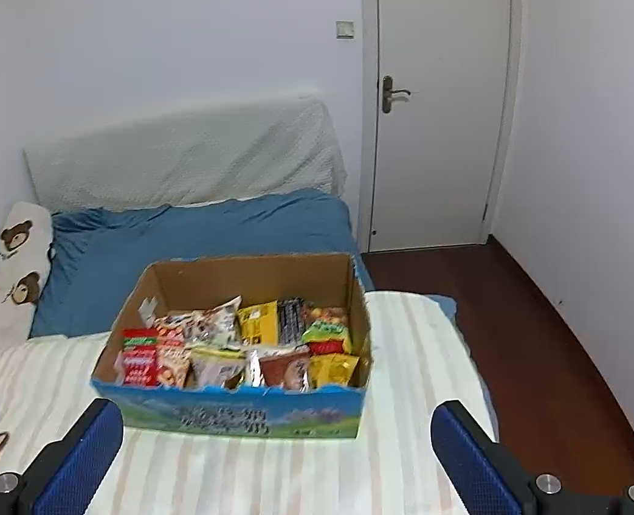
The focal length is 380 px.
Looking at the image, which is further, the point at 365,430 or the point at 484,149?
the point at 484,149

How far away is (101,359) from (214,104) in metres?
1.425

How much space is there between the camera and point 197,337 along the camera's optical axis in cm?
50.8

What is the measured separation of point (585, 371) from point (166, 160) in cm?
222.7

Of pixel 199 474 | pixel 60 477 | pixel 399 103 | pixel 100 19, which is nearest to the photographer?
pixel 60 477

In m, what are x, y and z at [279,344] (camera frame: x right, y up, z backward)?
(-0.051, -0.120, -0.508)

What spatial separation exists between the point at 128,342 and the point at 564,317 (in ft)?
6.387

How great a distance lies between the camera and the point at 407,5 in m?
1.444

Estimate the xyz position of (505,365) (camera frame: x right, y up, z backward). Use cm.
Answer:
(84.4, -45.0, -145.7)

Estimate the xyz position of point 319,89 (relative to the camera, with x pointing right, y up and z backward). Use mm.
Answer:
(27, 790, -1636)

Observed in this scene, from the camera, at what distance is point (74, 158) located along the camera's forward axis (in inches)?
58.89

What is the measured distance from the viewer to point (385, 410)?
455mm

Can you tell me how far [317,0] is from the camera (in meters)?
1.391

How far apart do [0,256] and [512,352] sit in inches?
88.86

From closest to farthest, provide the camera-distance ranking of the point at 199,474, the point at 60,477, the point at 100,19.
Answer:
the point at 60,477 → the point at 199,474 → the point at 100,19

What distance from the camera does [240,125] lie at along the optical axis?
1.608 m

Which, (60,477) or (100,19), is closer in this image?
(60,477)

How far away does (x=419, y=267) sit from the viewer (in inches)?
81.08

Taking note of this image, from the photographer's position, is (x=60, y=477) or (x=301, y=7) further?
(x=301, y=7)

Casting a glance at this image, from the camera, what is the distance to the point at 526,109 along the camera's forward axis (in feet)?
5.634

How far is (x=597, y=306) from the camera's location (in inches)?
54.33

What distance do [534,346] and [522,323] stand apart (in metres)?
0.158

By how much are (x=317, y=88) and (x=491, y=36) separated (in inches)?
39.23
